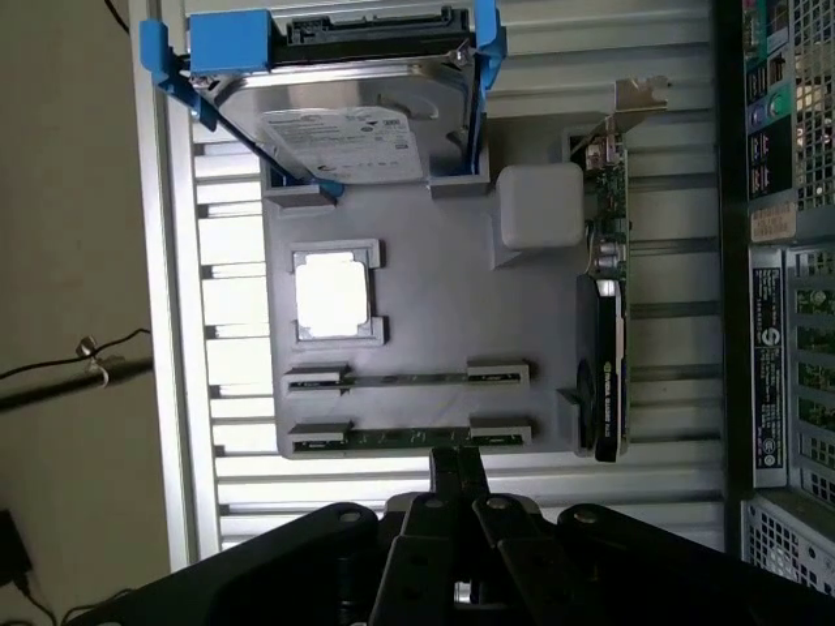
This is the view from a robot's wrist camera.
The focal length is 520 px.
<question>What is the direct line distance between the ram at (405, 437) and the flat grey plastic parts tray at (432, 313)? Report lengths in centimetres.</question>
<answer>They're about 7.7 centimetres apart.</answer>
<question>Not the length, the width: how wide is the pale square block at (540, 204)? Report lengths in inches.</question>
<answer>I'd estimate 1.1 inches.</answer>
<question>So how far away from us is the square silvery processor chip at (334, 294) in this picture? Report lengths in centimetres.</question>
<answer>The depth is 30.7 centimetres.</answer>
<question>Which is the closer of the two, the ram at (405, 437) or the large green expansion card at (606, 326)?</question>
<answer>It looks like the large green expansion card is nearer.</answer>
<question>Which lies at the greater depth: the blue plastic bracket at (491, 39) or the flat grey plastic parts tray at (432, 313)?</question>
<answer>That would be the flat grey plastic parts tray.</answer>
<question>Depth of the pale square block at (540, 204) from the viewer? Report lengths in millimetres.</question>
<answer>I'd estimate 177 millimetres.</answer>
